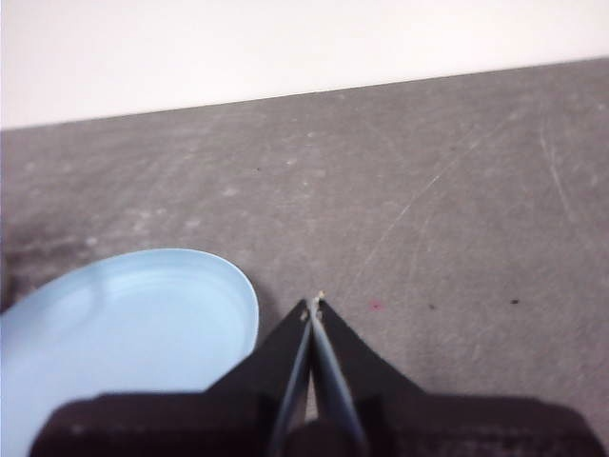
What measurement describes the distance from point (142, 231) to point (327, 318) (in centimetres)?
36.4

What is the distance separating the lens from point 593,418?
0.214 meters

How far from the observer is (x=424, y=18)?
0.672 meters

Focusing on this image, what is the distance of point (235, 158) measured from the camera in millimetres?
554

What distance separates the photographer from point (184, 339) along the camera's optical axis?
0.299 metres

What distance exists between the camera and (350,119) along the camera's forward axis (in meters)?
0.610

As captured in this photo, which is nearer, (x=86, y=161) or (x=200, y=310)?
(x=200, y=310)

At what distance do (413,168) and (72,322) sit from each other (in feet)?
1.128

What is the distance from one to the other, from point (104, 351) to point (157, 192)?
24.2cm

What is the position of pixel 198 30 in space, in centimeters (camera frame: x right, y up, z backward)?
(-18.7, 32.4, -71.0)

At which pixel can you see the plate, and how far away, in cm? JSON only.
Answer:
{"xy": [124, 332], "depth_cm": 31.3}

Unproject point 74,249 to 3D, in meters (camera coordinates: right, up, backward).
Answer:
(-0.232, -0.022, -0.421)

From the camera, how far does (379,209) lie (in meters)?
0.400

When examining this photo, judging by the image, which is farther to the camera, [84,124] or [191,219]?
[84,124]

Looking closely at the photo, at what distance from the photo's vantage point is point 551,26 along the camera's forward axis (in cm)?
66.2

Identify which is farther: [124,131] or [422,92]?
[124,131]

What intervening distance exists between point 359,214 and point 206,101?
0.495m

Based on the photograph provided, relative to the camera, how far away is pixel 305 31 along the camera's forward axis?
27.47 inches
